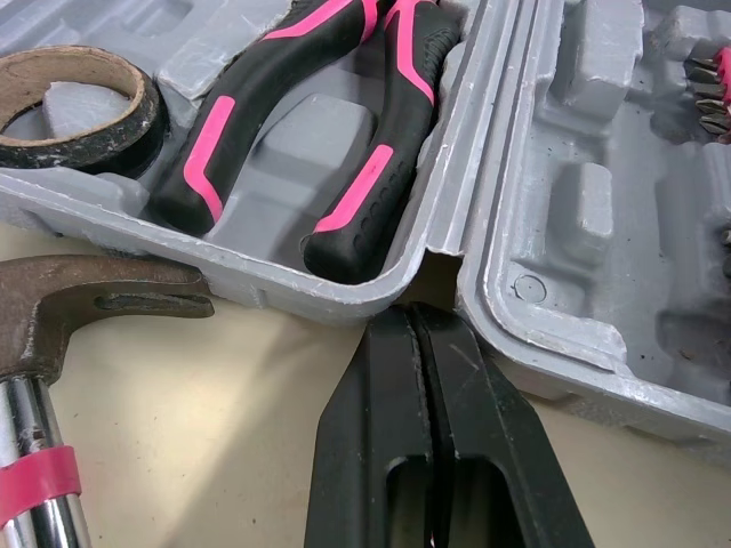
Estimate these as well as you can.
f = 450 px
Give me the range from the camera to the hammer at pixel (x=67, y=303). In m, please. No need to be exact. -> 0.08 meters
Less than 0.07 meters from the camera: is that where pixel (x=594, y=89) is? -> no
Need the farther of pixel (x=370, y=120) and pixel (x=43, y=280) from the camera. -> pixel (x=370, y=120)
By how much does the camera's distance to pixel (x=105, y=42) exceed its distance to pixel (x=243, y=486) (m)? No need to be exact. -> 0.04 meters
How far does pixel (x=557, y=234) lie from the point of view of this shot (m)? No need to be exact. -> 0.11 meters
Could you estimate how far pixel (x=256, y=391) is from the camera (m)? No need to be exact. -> 0.09 meters
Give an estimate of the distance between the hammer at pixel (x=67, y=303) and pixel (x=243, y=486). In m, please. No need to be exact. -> 0.05 meters
